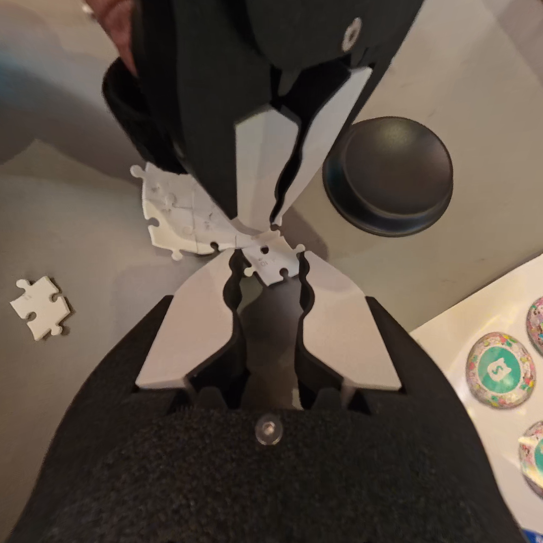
**Checking: how far is the pale grey tabletop at pixel 88,234 from my camera right now?
1. 7.5 centimeters
2. 15.0 centimeters
3. 60.0 centimeters
4. 30.0 centimeters**
2.

**Which object lies further away from the lens, point 410,35 or the round black dish at pixel 390,176?
1. point 410,35
2. the round black dish at pixel 390,176**
1.

**Q: distance between the pale grey tabletop at pixel 88,234 and the round black dish at pixel 390,176?
1. 11.5 centimeters
2. 6.6 centimeters
3. 20.2 centimeters
4. 35.3 centimeters**
3.

**Find the real distance, not the image one, between point 410,35 and point 459,350.
1. 24.3 centimeters
2. 38.6 centimeters**
1.

**How far is point 266,288 from where the picture was taken?
1. 4.0 centimeters
2. 14.7 centimeters
3. 28.2 centimeters
4. 7.7 centimeters**
2.

